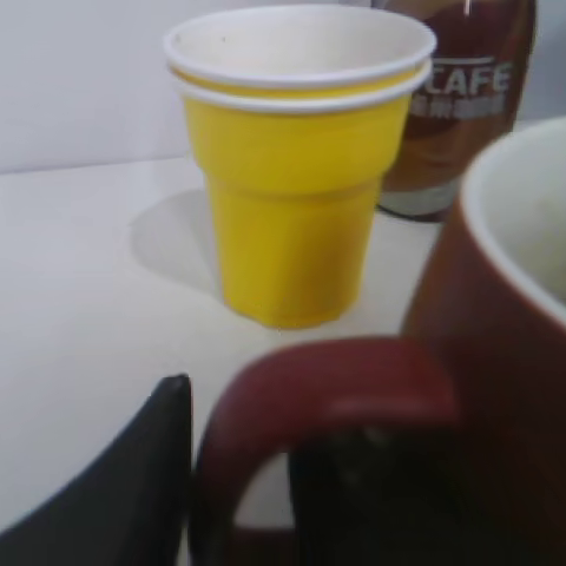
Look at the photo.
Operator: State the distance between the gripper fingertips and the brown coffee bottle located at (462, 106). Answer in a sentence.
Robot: The separation between the fingertips and the brown coffee bottle located at (462, 106) measures 14.7 cm.
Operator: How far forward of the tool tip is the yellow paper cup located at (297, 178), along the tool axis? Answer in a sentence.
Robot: Measured along the approach axis, the fingertips are short of the yellow paper cup located at (297, 178) by 4.6 cm.
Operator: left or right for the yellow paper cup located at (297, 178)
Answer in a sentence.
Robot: Relative to the end effector, the yellow paper cup located at (297, 178) falls on the right.
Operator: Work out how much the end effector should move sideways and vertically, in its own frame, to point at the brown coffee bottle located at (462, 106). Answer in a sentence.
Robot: The in-plane displacement from the gripper axis to the brown coffee bottle located at (462, 106) amounts to 7.9 cm to the right and 5.4 cm up.
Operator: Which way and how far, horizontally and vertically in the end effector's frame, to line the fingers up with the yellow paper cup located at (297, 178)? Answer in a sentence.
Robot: The sideways and vertical offset from the gripper's axis to the yellow paper cup located at (297, 178) is 1.5 cm to the right and 4.3 cm up.
